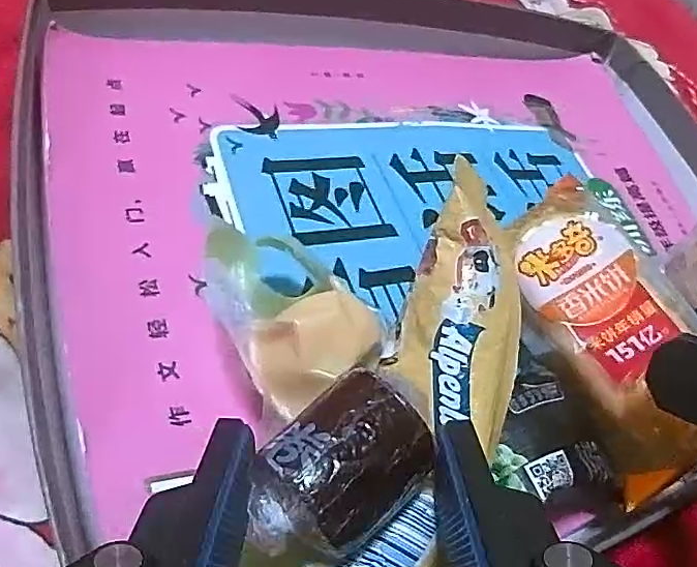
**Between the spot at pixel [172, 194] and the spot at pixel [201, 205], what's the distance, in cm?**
1.0 centimetres

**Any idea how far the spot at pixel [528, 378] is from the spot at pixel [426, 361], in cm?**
3.6 centimetres

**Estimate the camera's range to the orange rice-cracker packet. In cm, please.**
16.2 centimetres

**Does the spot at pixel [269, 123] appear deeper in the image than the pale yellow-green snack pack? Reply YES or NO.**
YES

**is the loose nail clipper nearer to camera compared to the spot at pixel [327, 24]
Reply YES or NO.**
Not in the image

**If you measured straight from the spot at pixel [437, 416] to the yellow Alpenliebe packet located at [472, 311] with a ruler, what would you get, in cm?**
2.6 centimetres

